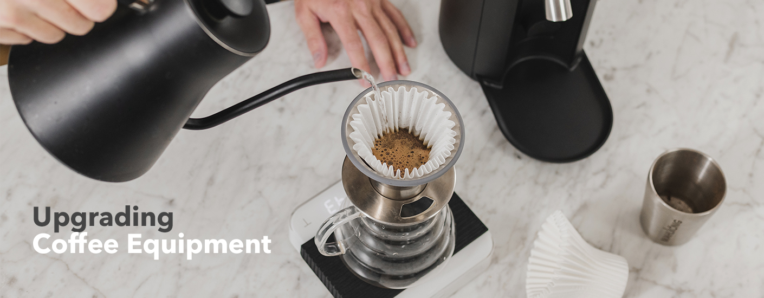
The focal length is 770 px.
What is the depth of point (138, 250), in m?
0.853
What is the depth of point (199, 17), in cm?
56.7
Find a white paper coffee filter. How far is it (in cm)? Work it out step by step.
Pixel: (408, 119)
Edges: (350, 122), (458, 133)
Size in pixels = √((458 − 350)² + (133 − 122)²) = 109 px
Actual size ≈ 9.4 cm
Distance from the camera = focal length × actual size ÷ size in pixels = 770 × 9.4 ÷ 109 = 66.4 cm
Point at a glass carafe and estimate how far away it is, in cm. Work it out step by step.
Pixel: (389, 246)
Edges: (317, 241), (453, 251)
Size in pixels = √((453 − 317)² + (251 − 241)²) = 136 px
Actual size ≈ 13.8 cm
Distance from the camera = focal length × actual size ÷ size in pixels = 770 × 13.8 ÷ 136 = 78.1 cm
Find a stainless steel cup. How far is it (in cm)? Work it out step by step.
Pixel: (681, 195)
Edges: (655, 241), (703, 154)
Size in pixels = √((703 − 655)² + (241 − 154)²) = 99 px
Actual size ≈ 10.6 cm
Distance from the camera = focal length × actual size ÷ size in pixels = 770 × 10.6 ÷ 99 = 82.4 cm
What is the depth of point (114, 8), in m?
0.568
